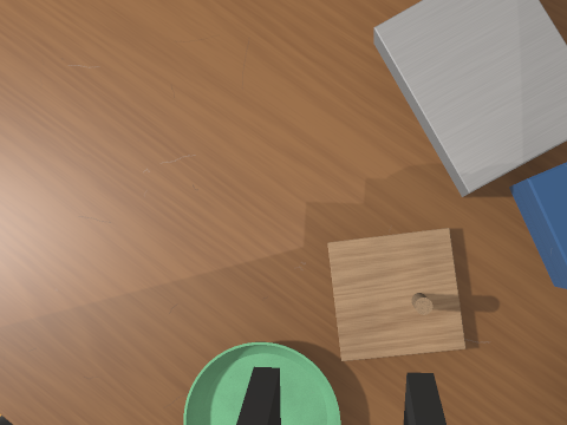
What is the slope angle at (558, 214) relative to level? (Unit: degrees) 0
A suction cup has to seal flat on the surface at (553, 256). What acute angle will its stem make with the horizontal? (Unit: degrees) 0
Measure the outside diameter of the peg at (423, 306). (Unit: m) 0.010
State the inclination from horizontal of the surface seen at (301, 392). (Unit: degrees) 0
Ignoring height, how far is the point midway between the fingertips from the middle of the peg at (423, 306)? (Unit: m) 0.037
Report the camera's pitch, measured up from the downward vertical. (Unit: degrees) 11
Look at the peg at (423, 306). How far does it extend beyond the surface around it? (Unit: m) 0.032
